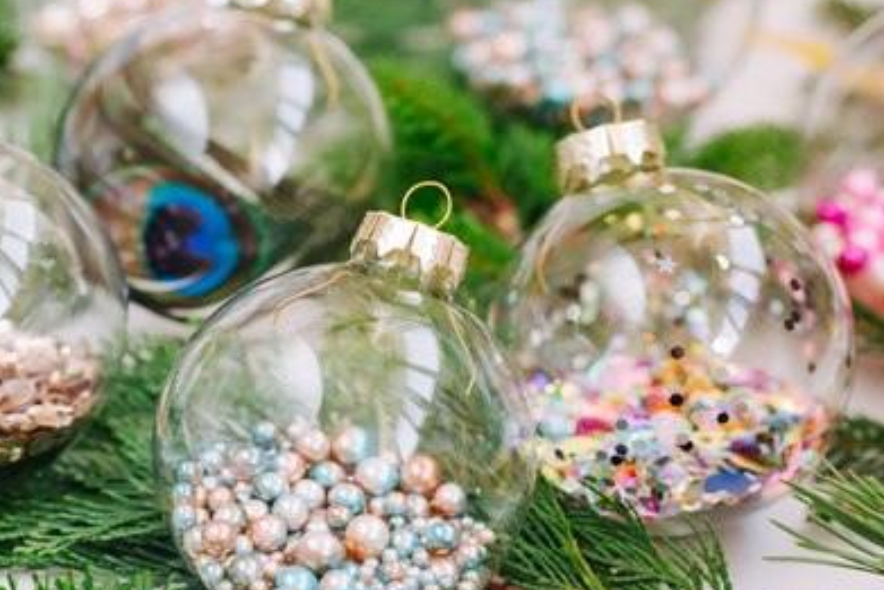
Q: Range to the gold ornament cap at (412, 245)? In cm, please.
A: Approx. 52 centimetres
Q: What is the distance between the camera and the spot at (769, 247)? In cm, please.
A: Approx. 56 centimetres
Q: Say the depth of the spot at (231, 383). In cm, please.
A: Approx. 51 centimetres
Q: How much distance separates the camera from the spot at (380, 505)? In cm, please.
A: Approx. 49 centimetres
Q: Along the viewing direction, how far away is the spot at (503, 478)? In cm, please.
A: Approx. 50 centimetres
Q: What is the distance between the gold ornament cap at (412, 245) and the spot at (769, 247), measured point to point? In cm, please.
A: Approx. 9 centimetres
